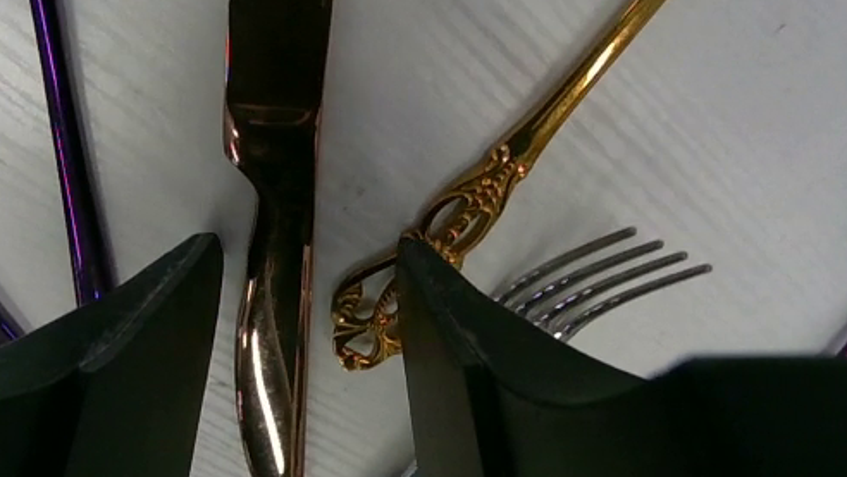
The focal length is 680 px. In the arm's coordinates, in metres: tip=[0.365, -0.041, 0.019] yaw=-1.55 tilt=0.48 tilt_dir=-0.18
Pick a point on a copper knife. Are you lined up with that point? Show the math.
Copper knife: at (281, 80)
Spot straight below the gripper: (306, 251)
Offset right in the picture ≈ -0.004 m
Offset up in the picture ≈ 0.039 m
Picture right, in the arm's axes = (cos(yaw), sin(yaw)) = (cos(-1.55), sin(-1.55)) = (0.021, -1.000)
Picture up, in the arm's axes = (-sin(yaw), cos(yaw)) = (1.000, 0.021)
Move = offset right * picture right + offset up * picture up = -0.004 * (0.021, -1.000) + 0.039 * (1.000, 0.021) = (0.039, 0.005) m
New position = tip + move = (0.365, -0.041) + (0.039, 0.005) = (0.404, -0.036) m
Length of the move = sqrt(0.039^2 + 0.005^2) = 0.039 m
Lined up (within 0.02 m)? 0.039 >= 0.02, so no
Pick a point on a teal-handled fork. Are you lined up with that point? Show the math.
Teal-handled fork: at (596, 276)
Spot straight below the gripper: (306, 251)
Offset right in the picture ≈ 0.070 m
Offset up in the picture ≈ -0.010 m
Picture right, in the arm's axes = (cos(yaw), sin(yaw)) = (cos(-1.55), sin(-1.55)) = (0.021, -1.000)
Picture up, in the arm's axes = (-sin(yaw), cos(yaw)) = (1.000, 0.021)
Move = offset right * picture right + offset up * picture up = 0.070 * (0.021, -1.000) + (-0.010) * (1.000, 0.021) = (-0.009, -0.070) m
New position = tip + move = (0.365, -0.041) + (-0.009, -0.070) = (0.356, -0.111) m
Length of the move = sqrt((-0.009)^2 + (-0.070)^2) = 0.071 m
Lined up (within 0.02 m)? 0.071 >= 0.02, so no
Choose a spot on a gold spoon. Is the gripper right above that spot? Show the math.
Gold spoon: at (615, 43)
Spot straight below the gripper: (306, 251)
Offset right in the picture ≈ 0.063 m
Offset up in the picture ≈ 0.046 m
Picture right, in the arm's axes = (cos(yaw), sin(yaw)) = (cos(-1.55), sin(-1.55)) = (0.021, -1.000)
Picture up, in the arm's axes = (-sin(yaw), cos(yaw)) = (1.000, 0.021)
Move = offset right * picture right + offset up * picture up = 0.063 * (0.021, -1.000) + 0.046 * (1.000, 0.021) = (0.047, -0.062) m
New position = tip + move = (0.365, -0.041) + (0.047, -0.062) = (0.412, -0.103) m
Length of the move = sqrt(0.047^2 + (-0.062)^2) = 0.078 m
Lined up (within 0.02 m)? 0.078 >= 0.02, so no
